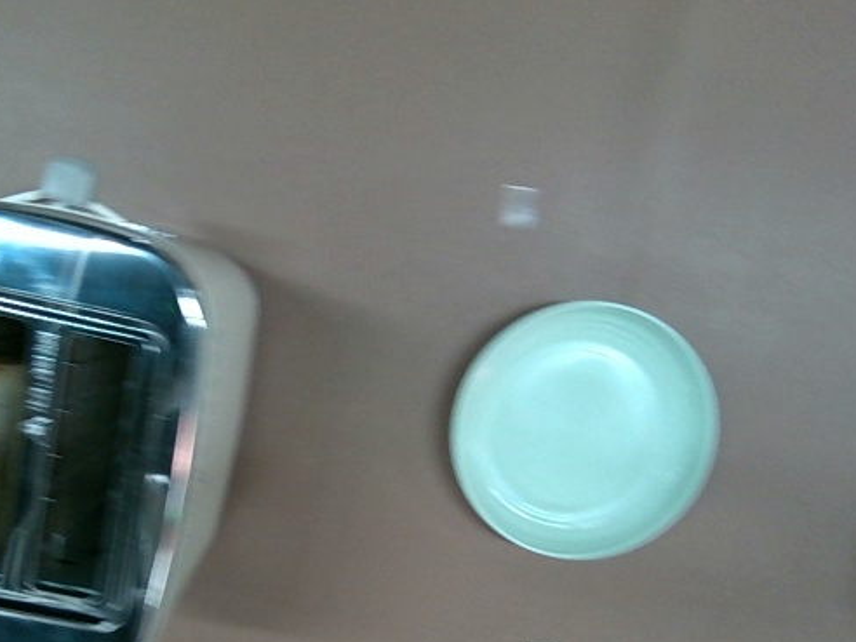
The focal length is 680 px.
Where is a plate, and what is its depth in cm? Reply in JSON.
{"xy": [583, 418], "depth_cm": 52.1}
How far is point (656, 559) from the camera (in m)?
0.552
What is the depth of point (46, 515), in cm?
35.2
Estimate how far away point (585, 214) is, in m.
0.501
